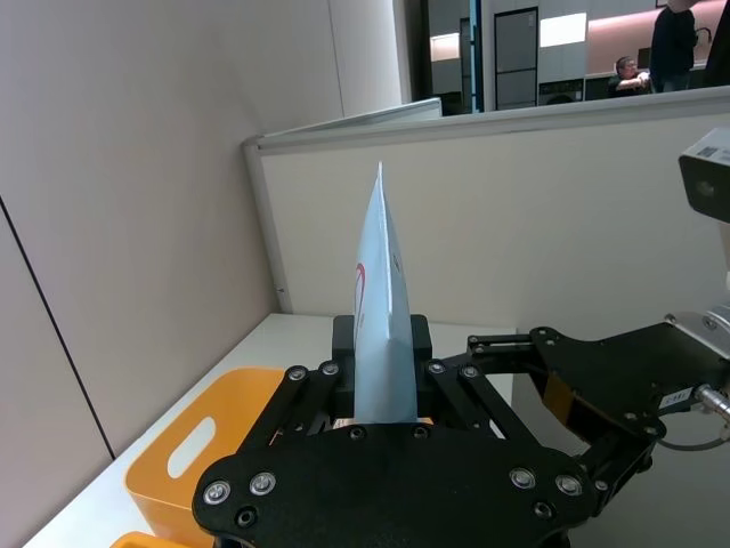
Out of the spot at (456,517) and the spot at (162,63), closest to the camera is the spot at (456,517).
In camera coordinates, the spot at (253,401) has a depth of 20 inches.
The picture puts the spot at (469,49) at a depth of 141 inches.
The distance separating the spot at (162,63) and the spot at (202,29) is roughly 4 inches.
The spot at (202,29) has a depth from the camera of 26 inches.
